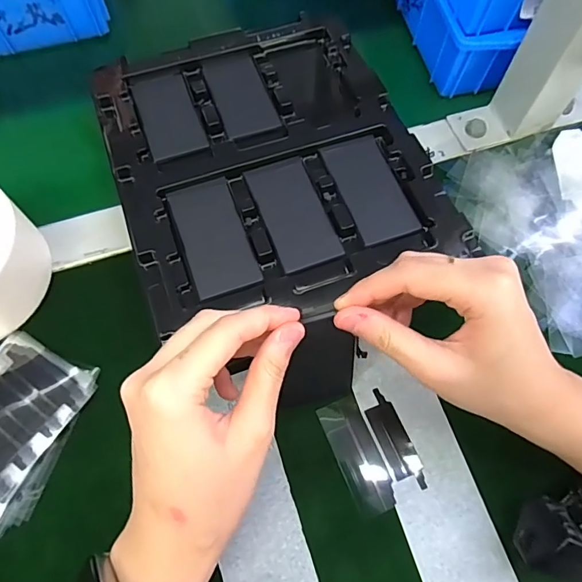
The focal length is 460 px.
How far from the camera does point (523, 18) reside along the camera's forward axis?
344 mm

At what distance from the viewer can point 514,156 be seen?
1.260 feet

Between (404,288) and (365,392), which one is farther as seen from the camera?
(365,392)

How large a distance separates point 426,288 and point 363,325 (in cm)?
3.4

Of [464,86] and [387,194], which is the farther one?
[464,86]

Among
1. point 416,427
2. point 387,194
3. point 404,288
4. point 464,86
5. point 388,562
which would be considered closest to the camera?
point 404,288

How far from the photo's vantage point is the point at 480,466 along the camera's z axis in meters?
0.281

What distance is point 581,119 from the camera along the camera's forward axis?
401 mm

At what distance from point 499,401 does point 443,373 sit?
3.0cm

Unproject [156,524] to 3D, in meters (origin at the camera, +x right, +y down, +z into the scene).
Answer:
(-0.058, 0.101, 0.199)

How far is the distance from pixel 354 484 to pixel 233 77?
32.9 cm

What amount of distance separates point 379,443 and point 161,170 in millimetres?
244

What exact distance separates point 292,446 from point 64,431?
0.147 meters

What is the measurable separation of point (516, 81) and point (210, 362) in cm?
33.6

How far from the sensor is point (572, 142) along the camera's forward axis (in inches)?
15.35

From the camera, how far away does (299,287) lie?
30.2cm

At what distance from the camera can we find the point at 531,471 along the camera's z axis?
10.42 inches

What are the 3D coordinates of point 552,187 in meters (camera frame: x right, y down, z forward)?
(0.211, -0.084, 0.370)

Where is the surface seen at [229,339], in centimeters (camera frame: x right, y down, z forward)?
(-2.8, 2.2, 20.6)

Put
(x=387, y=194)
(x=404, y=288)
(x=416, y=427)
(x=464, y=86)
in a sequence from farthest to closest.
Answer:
(x=464, y=86)
(x=387, y=194)
(x=416, y=427)
(x=404, y=288)

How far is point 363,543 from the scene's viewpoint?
269mm

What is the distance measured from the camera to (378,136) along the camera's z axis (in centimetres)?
35.5

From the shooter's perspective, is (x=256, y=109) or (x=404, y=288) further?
(x=256, y=109)
